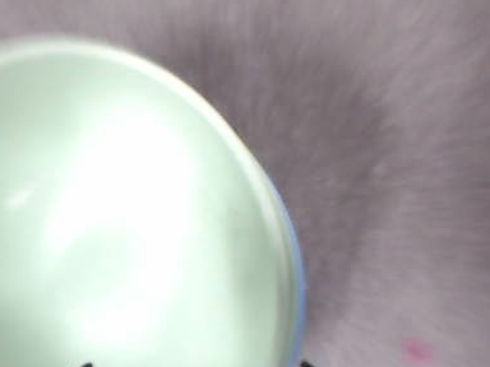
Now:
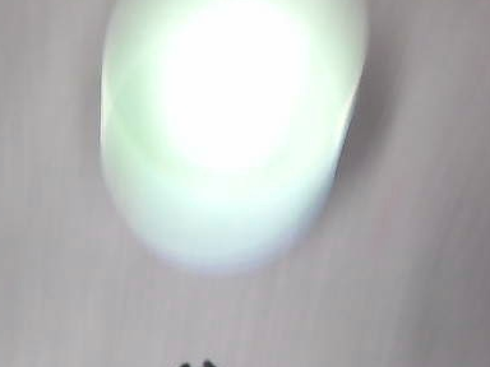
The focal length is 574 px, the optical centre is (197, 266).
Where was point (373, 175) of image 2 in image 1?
[378, 254]
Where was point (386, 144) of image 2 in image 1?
[390, 191]
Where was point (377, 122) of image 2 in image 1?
[366, 153]
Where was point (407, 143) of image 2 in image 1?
[429, 181]
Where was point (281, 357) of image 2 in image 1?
out of view
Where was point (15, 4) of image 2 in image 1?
out of view
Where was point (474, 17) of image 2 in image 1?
out of view
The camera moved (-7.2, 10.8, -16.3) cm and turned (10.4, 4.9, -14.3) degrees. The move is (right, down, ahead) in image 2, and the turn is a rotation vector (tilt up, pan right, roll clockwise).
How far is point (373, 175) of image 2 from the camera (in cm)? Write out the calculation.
Same point in image 1: (378, 254)
Lens distortion: small
Corrected for the turn = (378, 254) rotated by (-10.4, -4.9, 14.3) degrees = (313, 396)
Shift in y = 396 - 175 = 221 px
Pixels from centre = 396 - 266 = 130 px
Depth = (focal length * move down - pixels from centre * move ahead) / shift = (574 * 10.8 - 130 * (-16.3)) / 221 = (6199.2 - (-2119)) / 221 = 8318.2 / 221 = 37.6 cm
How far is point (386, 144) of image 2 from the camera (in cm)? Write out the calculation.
Same point in image 1: (390, 191)
Lens distortion: small
Corrected for the turn = (390, 191) rotated by (-10.4, -4.9, 14.3) degrees = (336, 338)
Shift in y = 338 - 144 = 194 px
Pixels from centre = 338 - 266 = 72 px
Depth = (focal length * move down - pixels from centre * move ahead) / shift = (574 * 10.8 - 72 * (-16.3)) / 194 = (6199.2 - (-1173.6)) / 194 = 7372.8 / 194 = 38.0 cm
